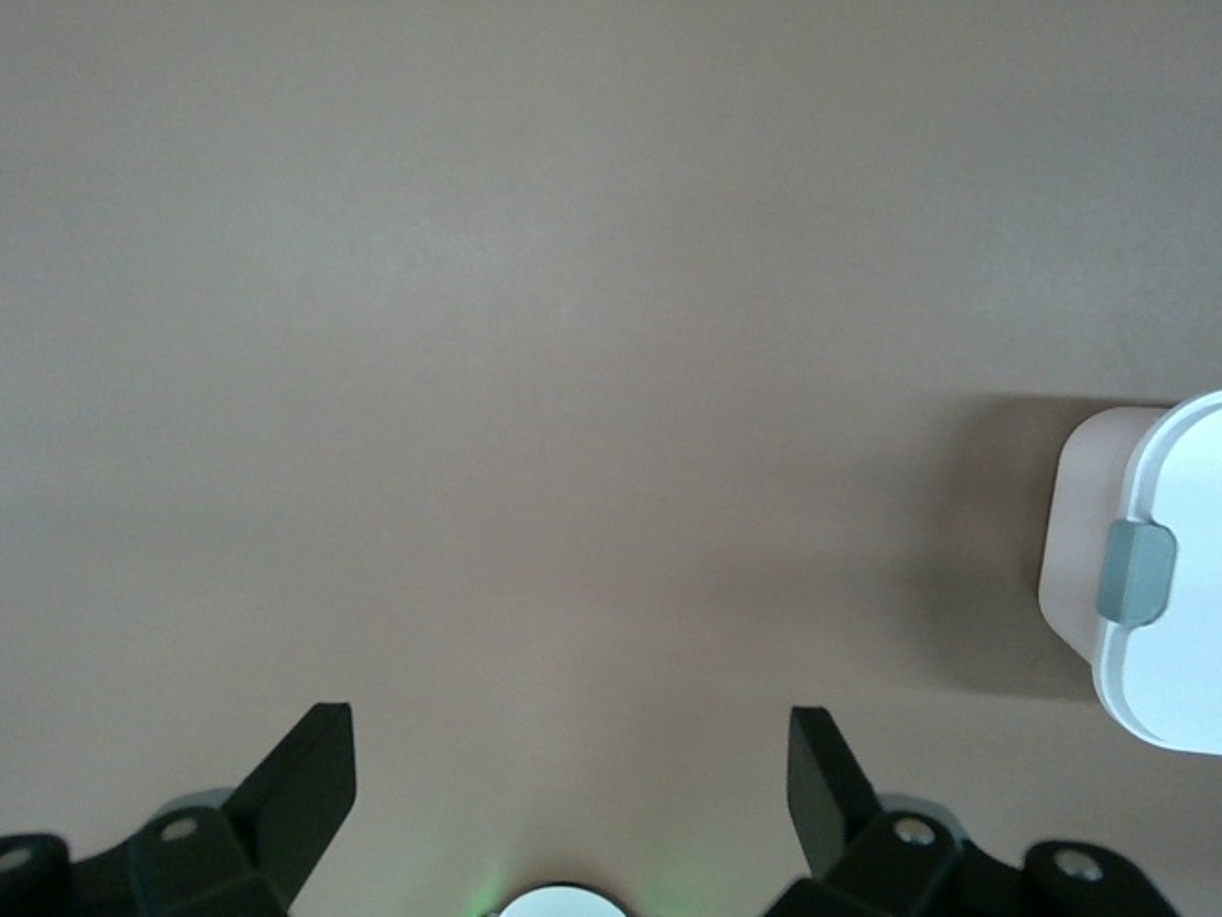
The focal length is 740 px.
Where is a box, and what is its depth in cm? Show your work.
Position in the image: (1163, 598)
Opposite edges: (1130, 409), (1130, 730)
Apparent size = 730 - 409 = 321 px
True size ≈ 21.7 cm
Distance from the camera = focal length * true size / apparent size = 740 * 21.7 / 321 = 50.0 cm
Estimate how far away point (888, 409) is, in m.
0.604
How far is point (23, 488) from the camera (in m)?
0.659
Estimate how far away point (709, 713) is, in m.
0.658
